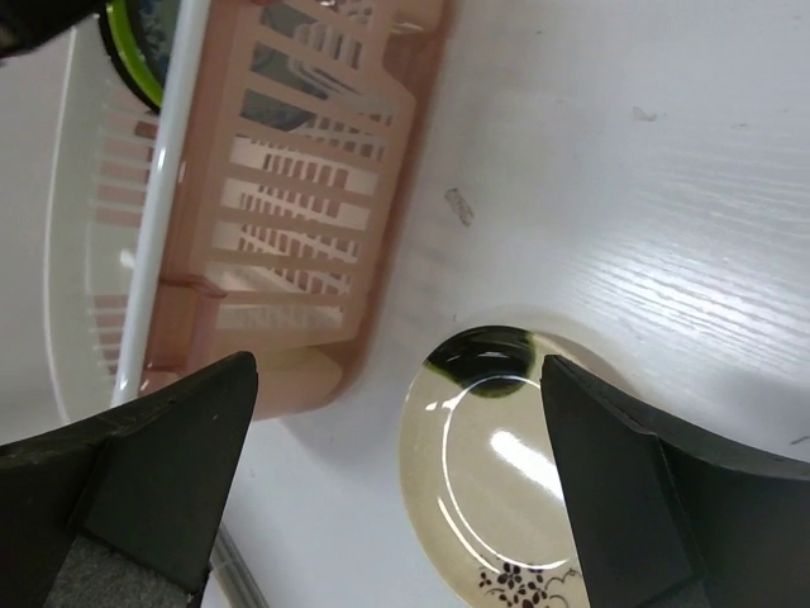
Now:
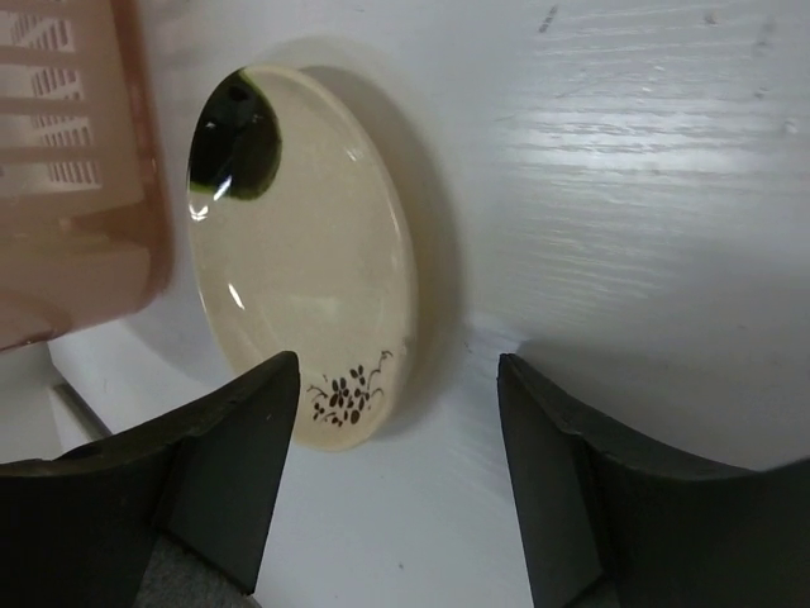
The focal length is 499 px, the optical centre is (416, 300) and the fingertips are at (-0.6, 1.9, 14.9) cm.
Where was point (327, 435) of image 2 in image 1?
[492, 607]
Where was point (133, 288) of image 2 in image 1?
[314, 393]
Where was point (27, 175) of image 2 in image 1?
[300, 314]
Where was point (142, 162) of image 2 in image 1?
[366, 306]
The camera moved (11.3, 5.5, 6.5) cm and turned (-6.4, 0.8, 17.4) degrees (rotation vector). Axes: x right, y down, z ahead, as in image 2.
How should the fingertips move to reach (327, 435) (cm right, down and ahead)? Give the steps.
Same point in image 1: (492, 607)
Lens distortion: small
Corrected for the turn = (492, 607) rotated by (6.4, -0.8, -17.4) degrees = (556, 502)
Parallax in x = 556 - 327 = 229 px
Pixels from centre = 556 - 416 = 140 px
Depth = (focal length * move right - pixels from centre * move ahead) / parallax = (499 * 11.3 - 140 * 6.5) / 229 = (5638.7 - 910) / 229 = 4728.7 / 229 = 20.6 cm
Right of the camera = (x - centre x) * depth / focal length = (327 - 416) * 20.6 / 499 = -3.7 cm
Down from the camera = (y - centre y) * depth / focal length = (435 - 300) * 20.6 / 499 = 5.6 cm
Offset = (right, down, depth) - fingertips = (-3.7, 5.6, 20.6) - (-0.6, 1.9, 14.9) = (-3.1, 3.7, 5.7) cm
If I closed now, would that point be between the fingertips? no
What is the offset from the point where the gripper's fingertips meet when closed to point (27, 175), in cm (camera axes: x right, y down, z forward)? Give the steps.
Same point in image 1: (300, 314)
Lens distortion: small
Corrected for the turn = (300, 314) rotated by (6.4, -0.8, -17.4) degrees = (294, 294)
Parallax in x = 294 - 27 = 267 px
Pixels from centre = 294 - 416 = -122 px
Depth = (focal length * move right - pixels from centre * move ahead) / parallax = (499 * 11.3 - (-122) * 6.5) / 267 = (5638.7 - (-793)) / 267 = 6431.7 / 267 = 24.1 cm
Right of the camera ~ -19.1 cm
Down from the camera ~ -6.1 cm
Offset = (right, down, depth) - fingertips = (-19.1, -6.1, 24.1) - (-0.6, 1.9, 14.9) = (-18.5, -8.0, 9.2) cm
If I closed now, would that point be between the fingertips? no
